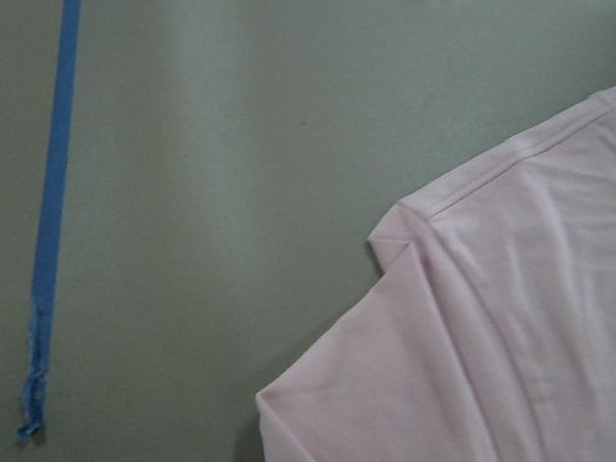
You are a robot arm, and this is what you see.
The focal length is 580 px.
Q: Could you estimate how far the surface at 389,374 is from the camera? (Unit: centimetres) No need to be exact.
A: Its depth is about 23cm.
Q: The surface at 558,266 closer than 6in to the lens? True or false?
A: False.
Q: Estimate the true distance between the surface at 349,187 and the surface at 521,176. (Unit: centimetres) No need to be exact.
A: Estimated: 8cm.
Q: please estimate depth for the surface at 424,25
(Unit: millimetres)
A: The camera is 331mm from the surface at 424,25.
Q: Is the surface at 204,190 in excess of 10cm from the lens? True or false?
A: True.
